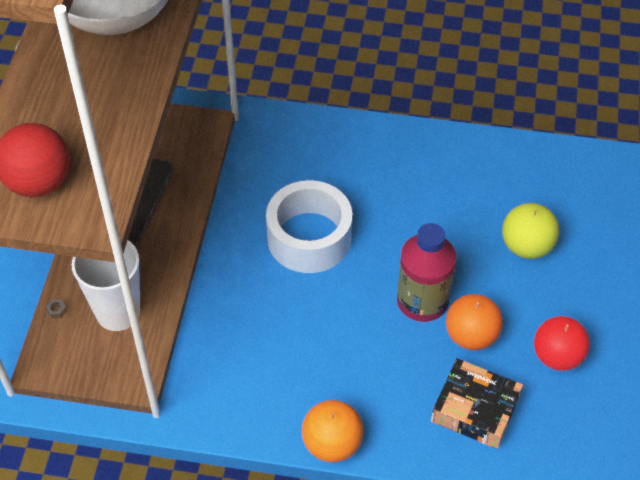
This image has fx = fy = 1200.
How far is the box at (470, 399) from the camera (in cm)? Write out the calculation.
Actual span: about 7.7 cm
Endpoints: (442, 388), (510, 416)
Apparent span = sqrt((510 - 442)^2 + (416 - 388)^2) = 74 px
Depth = focal length * actual span / apparent span = 1200 * 7.7 / 74 = 124.9 cm
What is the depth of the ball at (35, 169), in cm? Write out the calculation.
Actual span: about 6.4 cm
Endpoints: (35, 123), (35, 196)
Apparent span = 196 - 123 = 73 px
Depth = focal length * actual span / apparent span = 1200 * 6.4 / 73 = 105.2 cm
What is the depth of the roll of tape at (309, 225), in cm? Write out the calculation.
Actual span: about 11.0 cm
Endpoints: (309, 181), (309, 272)
Apparent span = 272 - 181 = 91 px
Depth = focal length * actual span / apparent span = 1200 * 11.0 / 91 = 145.1 cm
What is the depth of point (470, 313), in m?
1.32
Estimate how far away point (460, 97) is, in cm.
276.4
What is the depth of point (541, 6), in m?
2.94
